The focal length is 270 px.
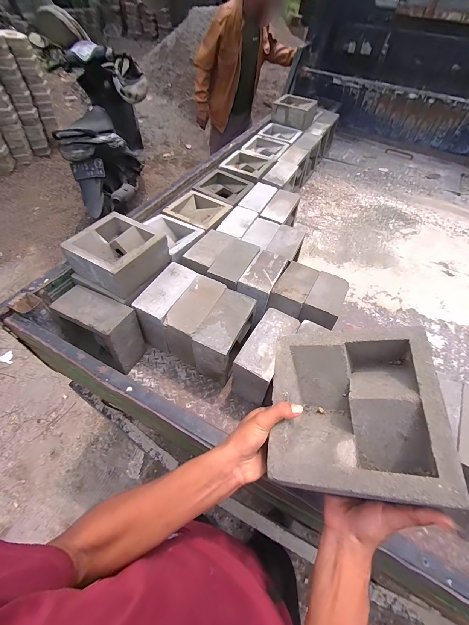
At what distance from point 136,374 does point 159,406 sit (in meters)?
0.276

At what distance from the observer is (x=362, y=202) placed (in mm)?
1467

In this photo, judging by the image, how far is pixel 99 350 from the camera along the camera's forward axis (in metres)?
0.819

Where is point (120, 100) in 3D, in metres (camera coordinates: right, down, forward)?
(-0.933, -1.739, 2.224)

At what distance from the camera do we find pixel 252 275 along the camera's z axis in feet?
2.712

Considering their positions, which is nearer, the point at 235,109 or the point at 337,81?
the point at 337,81

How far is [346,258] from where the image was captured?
3.999 feet

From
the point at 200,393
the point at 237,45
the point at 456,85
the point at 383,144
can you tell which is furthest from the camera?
the point at 383,144

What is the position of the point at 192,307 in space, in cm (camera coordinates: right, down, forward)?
(-11.7, -1.3, 75.4)

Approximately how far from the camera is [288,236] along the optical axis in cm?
99.4

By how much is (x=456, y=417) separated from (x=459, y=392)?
6.1 cm

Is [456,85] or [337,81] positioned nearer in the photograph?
[456,85]

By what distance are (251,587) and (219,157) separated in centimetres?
142.9

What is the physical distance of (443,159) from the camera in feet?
5.613

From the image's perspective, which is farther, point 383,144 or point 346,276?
point 383,144

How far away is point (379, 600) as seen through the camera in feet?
2.182

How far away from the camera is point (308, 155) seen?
1.380m

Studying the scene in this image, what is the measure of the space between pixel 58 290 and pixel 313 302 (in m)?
0.722

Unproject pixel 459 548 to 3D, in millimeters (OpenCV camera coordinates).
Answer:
(499, 526, 603)

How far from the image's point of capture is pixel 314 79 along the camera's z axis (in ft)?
5.598

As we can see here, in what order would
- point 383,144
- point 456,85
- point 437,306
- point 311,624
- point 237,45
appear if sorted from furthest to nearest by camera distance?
point 383,144
point 237,45
point 456,85
point 437,306
point 311,624

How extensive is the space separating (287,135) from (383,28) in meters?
0.703

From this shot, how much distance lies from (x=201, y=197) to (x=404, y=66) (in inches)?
54.90
